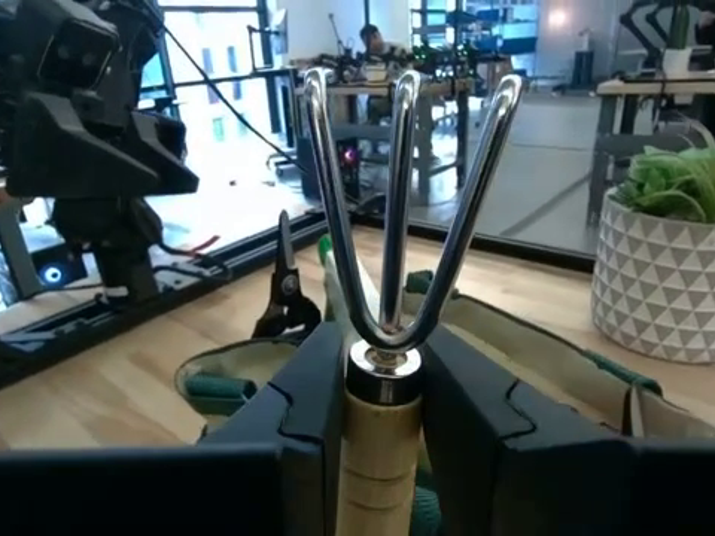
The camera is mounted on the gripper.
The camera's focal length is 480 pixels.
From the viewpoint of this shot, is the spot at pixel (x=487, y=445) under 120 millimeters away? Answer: Yes
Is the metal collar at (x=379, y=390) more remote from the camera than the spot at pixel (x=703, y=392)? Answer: No
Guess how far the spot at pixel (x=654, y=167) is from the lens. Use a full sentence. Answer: The estimated depth of the spot at pixel (x=654, y=167) from the camera is 413 millimeters.
